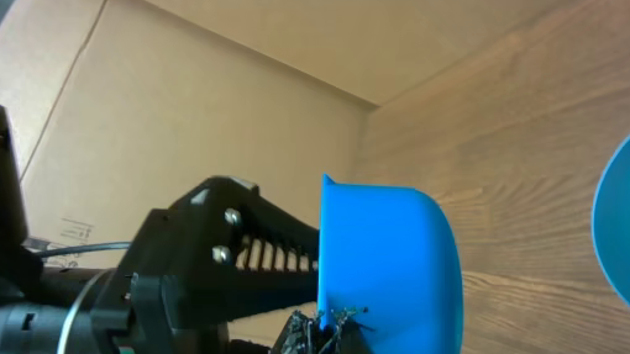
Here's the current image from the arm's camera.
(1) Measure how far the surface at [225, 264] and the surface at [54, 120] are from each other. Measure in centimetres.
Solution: 81.1
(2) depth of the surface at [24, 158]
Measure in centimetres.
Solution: 76.5
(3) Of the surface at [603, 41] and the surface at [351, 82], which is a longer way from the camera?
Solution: surface at [351, 82]
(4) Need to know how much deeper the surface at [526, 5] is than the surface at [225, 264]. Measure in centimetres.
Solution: 41.1
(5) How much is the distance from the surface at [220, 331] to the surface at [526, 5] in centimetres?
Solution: 57.7
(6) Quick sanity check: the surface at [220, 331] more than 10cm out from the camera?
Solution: Yes
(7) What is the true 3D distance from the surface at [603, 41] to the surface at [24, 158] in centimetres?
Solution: 93.6
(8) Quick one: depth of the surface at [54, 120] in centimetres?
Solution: 78.5
